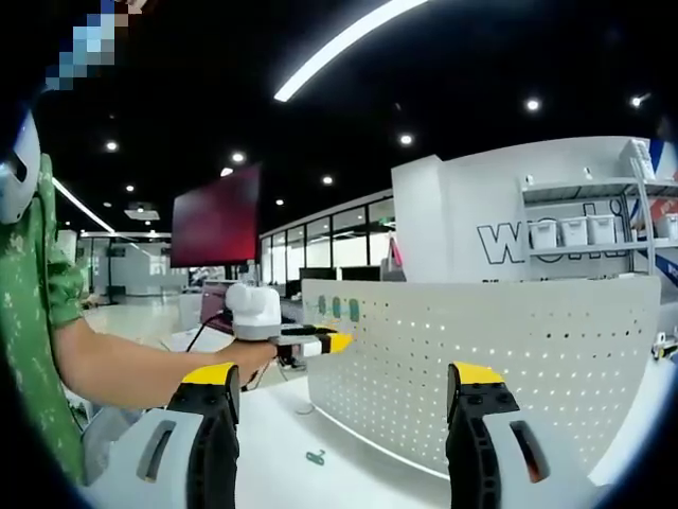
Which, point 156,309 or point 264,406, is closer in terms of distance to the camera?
point 264,406

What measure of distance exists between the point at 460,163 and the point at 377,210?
1.896 m

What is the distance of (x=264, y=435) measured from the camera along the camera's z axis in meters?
0.390

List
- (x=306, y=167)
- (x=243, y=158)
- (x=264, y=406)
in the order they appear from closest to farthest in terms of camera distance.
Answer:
(x=264, y=406) → (x=243, y=158) → (x=306, y=167)

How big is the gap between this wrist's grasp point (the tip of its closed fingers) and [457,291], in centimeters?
20.2

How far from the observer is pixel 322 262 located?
5022 millimetres

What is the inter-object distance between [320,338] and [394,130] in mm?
3237

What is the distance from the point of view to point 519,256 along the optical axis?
1912 mm

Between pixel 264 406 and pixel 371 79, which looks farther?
pixel 371 79

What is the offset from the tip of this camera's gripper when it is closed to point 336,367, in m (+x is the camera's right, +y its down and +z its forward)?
(-0.026, 0.180, 0.334)

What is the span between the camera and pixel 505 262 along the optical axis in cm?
204.3

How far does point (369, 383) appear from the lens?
0.388 metres

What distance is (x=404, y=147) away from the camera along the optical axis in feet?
10.016

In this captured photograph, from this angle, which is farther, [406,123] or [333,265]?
[333,265]

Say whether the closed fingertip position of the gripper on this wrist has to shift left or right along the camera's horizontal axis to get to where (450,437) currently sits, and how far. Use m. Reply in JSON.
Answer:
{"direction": "right", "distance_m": 0.033}

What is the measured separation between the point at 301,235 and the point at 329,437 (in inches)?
208.13

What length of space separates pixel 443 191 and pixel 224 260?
2.552m

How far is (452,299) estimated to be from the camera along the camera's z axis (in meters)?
0.274

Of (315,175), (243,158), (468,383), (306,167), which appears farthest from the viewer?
(315,175)

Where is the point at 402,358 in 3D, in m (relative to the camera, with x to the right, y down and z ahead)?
(0.097, 0.159, 0.335)

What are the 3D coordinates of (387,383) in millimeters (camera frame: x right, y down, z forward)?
(79, 217, 355)

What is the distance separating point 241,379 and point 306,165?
3815mm

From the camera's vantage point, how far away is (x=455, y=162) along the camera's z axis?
2488mm

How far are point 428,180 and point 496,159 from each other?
3.159 feet

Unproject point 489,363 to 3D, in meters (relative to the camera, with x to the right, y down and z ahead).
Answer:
(0.193, 0.132, 0.225)

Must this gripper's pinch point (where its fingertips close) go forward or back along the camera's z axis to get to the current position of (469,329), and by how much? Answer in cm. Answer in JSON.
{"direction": "forward", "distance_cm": 12.6}

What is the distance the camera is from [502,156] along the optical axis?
1972 millimetres
